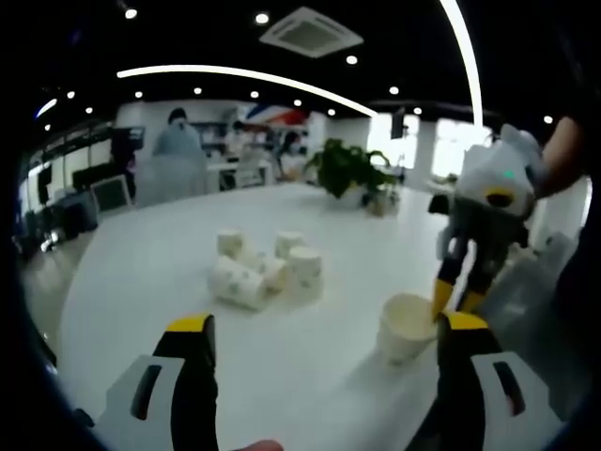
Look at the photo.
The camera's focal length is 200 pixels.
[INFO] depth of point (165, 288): 28.4 cm
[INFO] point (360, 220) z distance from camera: 74.9 cm
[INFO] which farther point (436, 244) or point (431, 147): point (431, 147)
